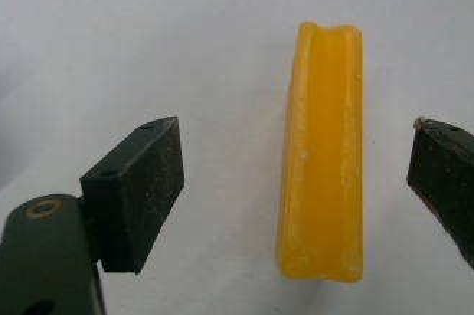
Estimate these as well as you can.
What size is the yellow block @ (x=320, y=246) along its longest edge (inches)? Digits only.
4
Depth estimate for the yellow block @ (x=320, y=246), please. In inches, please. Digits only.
4
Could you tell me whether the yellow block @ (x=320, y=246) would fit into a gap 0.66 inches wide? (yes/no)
No
